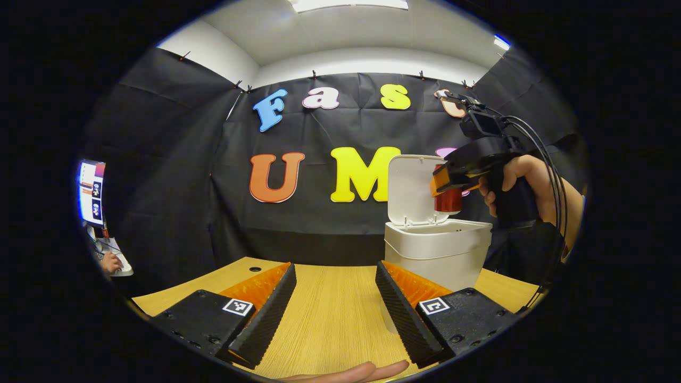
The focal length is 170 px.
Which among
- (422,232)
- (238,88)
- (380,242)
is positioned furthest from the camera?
(238,88)

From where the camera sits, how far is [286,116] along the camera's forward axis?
0.840 meters

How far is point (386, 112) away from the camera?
80.8 cm

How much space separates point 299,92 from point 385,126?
23.20 inches

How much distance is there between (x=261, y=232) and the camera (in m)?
0.711

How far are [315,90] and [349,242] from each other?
3.246ft

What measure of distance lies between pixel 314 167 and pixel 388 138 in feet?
1.330

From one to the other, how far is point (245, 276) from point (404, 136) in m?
1.008

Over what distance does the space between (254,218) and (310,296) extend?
0.489 meters

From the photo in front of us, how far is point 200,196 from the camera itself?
66.5 centimetres

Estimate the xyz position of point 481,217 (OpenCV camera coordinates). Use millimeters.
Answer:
(787, 137, 678)

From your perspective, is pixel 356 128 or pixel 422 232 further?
pixel 356 128

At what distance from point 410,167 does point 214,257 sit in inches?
39.93

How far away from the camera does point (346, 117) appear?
810 mm

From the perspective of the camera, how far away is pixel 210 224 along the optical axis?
69.3 centimetres

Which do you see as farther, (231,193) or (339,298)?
(231,193)

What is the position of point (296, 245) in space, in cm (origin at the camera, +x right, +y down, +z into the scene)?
(-18.1, 24.6, 69.7)

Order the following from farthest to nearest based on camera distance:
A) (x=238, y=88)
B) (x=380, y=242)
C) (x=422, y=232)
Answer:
(x=238, y=88) > (x=380, y=242) > (x=422, y=232)

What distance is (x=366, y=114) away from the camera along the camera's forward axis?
81.2 centimetres

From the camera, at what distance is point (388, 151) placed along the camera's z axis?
773 mm

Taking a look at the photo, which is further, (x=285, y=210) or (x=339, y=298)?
(x=285, y=210)

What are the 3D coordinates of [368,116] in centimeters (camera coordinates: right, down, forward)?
(16.5, -48.0, 81.0)

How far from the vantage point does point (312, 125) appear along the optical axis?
82.0 cm
